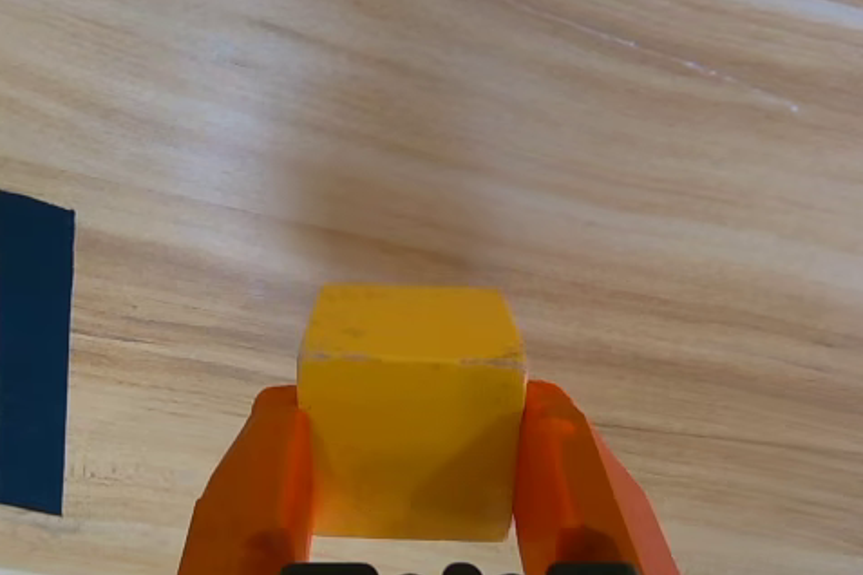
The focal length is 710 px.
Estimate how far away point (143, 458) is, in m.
0.215
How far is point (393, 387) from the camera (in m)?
0.127
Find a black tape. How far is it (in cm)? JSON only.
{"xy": [17, 235], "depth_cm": 17.8}
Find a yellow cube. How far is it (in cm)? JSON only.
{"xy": [411, 373], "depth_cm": 12.6}
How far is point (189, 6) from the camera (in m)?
0.154
